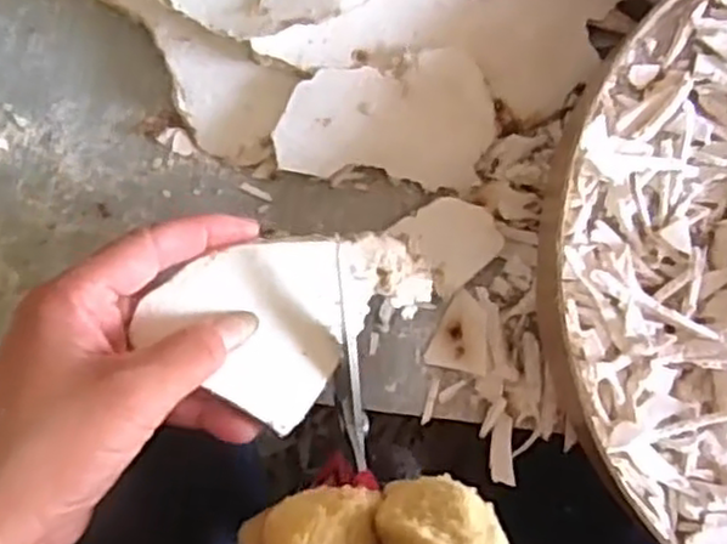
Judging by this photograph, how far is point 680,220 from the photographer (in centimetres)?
35.6

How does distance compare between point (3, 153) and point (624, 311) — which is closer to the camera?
point (624, 311)

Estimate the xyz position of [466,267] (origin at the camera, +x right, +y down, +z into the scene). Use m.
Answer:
(0.046, -0.003, 0.375)

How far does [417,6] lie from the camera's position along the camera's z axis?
1.208 feet

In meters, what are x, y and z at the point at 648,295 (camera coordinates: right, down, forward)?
(0.121, 0.009, 0.352)

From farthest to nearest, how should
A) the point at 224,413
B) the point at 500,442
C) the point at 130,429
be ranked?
1. the point at 500,442
2. the point at 224,413
3. the point at 130,429

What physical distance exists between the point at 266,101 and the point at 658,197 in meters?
0.177

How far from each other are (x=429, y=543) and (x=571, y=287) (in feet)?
0.455

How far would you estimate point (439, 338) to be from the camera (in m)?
0.375

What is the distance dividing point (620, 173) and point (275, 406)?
6.81 inches

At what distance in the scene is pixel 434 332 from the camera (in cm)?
37.7

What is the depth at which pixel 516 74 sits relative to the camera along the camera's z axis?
378 millimetres

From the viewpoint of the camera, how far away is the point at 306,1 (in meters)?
0.345

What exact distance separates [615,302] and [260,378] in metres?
0.148

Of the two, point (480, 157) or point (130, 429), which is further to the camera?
point (480, 157)

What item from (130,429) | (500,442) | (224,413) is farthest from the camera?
(500,442)

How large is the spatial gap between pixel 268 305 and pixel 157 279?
4.3cm

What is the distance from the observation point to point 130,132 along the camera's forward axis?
0.391 meters

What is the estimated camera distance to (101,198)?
387 mm

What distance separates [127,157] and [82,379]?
0.146 m

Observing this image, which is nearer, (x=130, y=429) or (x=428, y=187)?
(x=130, y=429)

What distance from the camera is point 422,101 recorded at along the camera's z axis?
36.8cm

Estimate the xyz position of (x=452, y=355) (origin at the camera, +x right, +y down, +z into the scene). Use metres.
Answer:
(0.040, 0.036, 0.371)
